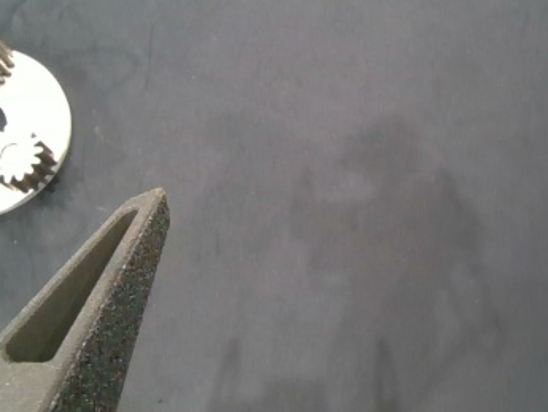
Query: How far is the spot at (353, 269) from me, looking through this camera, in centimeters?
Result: 38.0
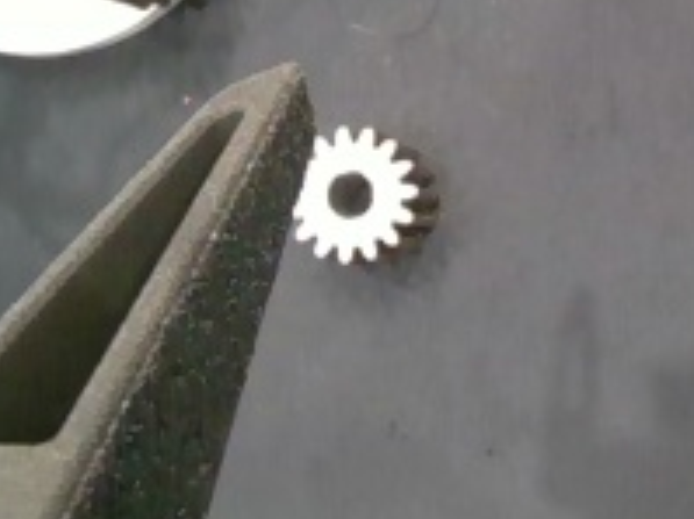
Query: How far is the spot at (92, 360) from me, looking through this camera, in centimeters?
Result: 9.9
